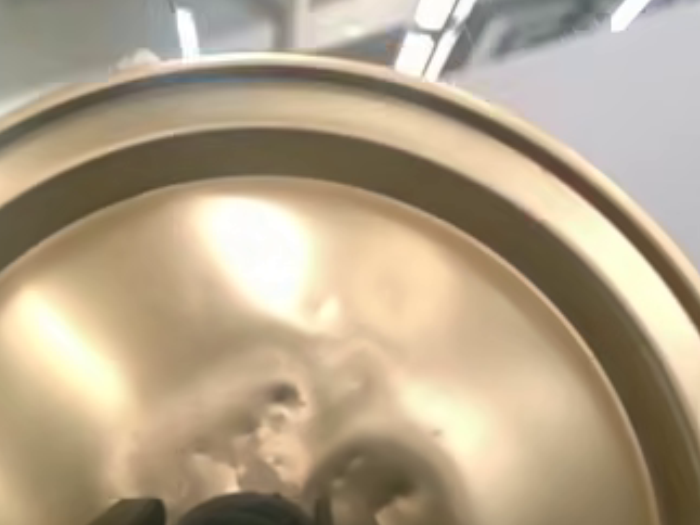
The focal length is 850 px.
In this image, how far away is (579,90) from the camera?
41.5 centimetres

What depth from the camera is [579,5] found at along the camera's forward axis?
4466mm

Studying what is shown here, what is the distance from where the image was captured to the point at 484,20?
14.353 feet

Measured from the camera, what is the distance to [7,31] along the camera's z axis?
3125 mm

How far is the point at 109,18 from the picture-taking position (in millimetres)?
3255
